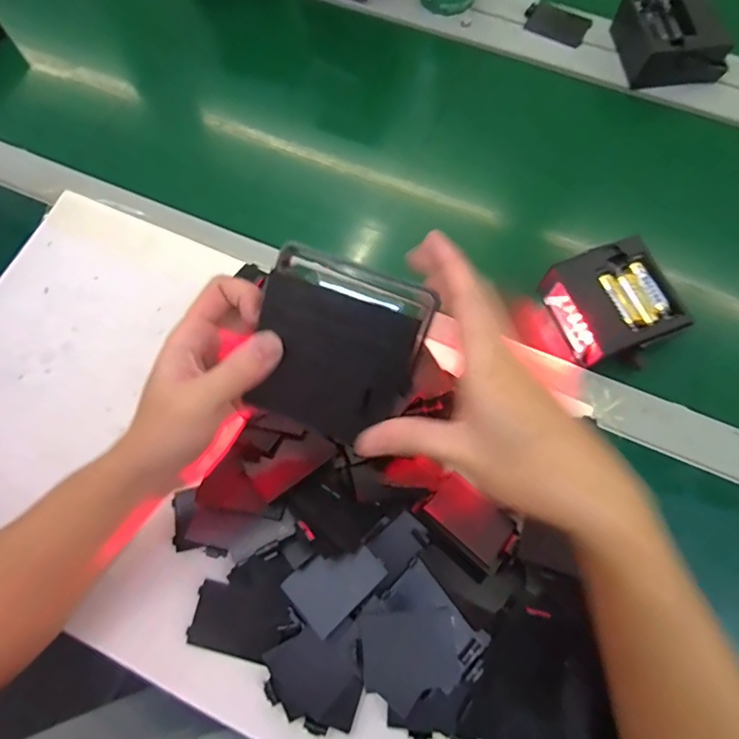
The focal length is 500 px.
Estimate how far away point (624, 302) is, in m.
0.39
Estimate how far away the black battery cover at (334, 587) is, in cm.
34.9
